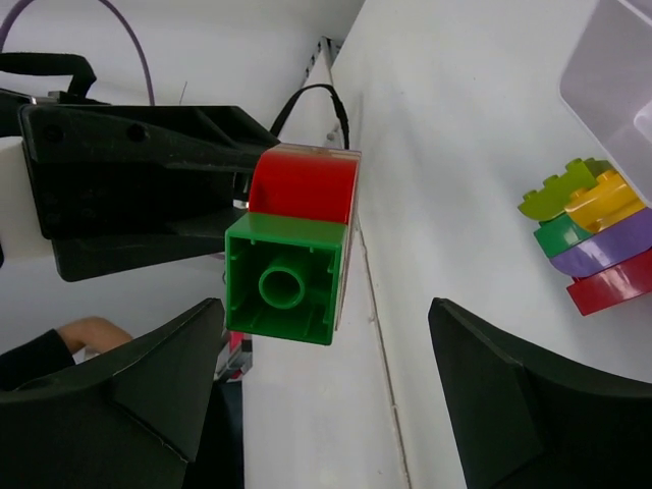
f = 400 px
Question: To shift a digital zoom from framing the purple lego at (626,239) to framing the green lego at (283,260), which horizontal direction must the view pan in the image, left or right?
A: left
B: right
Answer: A

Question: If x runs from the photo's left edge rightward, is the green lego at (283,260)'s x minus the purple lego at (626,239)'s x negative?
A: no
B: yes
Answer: B

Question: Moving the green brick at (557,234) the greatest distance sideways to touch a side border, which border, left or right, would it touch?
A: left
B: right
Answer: A

